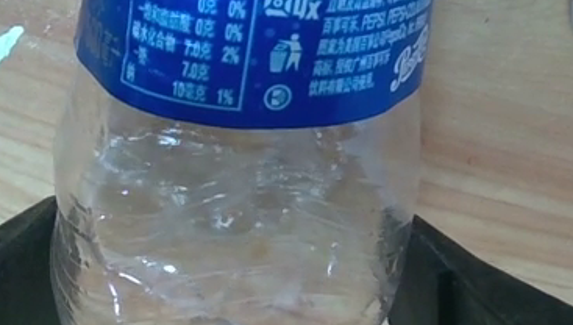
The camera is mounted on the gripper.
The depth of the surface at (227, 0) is 8.0 centimeters.
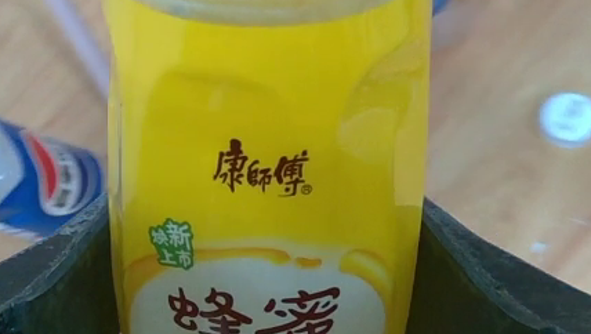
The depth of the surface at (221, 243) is 9.4 centimeters.
